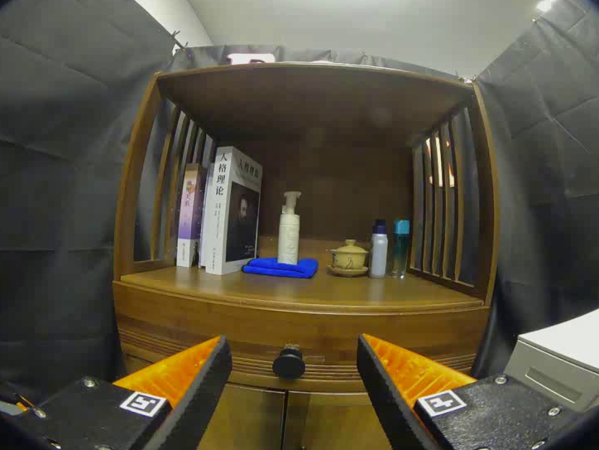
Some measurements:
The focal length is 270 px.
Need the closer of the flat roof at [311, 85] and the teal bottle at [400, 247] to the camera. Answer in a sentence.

The closer one is the flat roof.

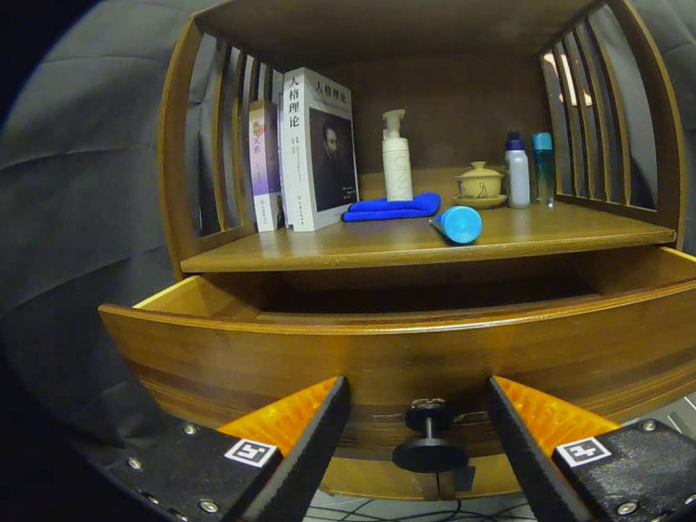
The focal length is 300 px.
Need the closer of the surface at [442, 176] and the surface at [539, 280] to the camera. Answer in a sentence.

The closer one is the surface at [539, 280].

